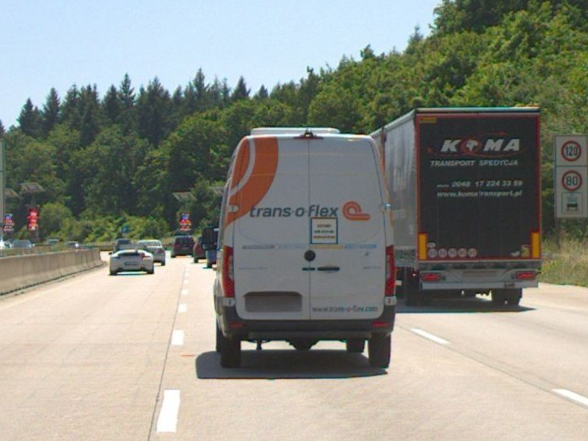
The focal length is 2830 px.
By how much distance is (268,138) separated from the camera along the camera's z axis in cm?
2967

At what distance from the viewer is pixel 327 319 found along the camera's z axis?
96.8ft

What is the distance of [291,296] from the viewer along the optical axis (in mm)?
29563

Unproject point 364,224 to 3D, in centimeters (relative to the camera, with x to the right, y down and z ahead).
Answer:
(74, 4, 2961)

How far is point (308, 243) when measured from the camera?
1163 inches

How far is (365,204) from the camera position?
29639 millimetres

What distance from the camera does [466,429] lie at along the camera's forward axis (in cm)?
2149

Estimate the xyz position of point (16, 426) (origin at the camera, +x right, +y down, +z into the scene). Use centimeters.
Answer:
(-214, 158, 2186)

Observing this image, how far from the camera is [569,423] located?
22.2 metres

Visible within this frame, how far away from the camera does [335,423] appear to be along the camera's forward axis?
22268 mm

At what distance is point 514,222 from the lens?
56.3m
